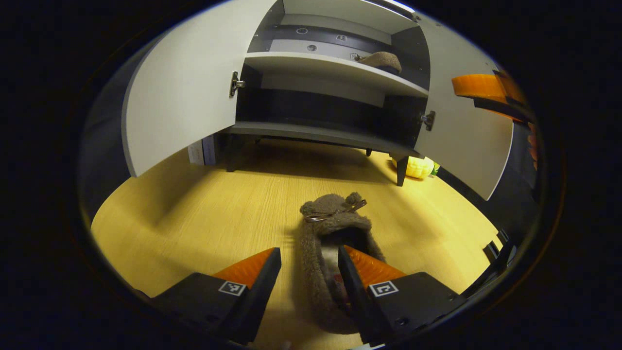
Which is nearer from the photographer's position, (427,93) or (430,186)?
(427,93)

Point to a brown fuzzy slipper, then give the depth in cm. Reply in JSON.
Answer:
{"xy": [330, 226], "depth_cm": 16.1}

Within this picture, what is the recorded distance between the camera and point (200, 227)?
190mm

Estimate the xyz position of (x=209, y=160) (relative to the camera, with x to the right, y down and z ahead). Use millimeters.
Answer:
(-272, -53, 353)

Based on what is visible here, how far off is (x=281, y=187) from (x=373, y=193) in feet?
0.73

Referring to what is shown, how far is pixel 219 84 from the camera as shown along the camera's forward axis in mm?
175

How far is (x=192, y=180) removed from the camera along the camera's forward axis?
288mm

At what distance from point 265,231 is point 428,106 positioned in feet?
1.61

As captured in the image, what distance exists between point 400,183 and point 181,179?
599mm

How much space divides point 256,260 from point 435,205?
481 mm

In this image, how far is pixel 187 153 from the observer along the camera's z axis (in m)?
0.40

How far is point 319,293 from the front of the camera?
0.326ft

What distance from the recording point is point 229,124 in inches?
10.29

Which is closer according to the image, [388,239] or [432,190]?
[388,239]

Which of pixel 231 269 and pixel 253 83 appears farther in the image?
pixel 253 83

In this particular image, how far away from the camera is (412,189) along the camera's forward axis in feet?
1.36

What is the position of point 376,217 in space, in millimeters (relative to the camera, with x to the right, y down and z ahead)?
(133, 91, 282)

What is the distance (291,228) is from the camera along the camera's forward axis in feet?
0.76
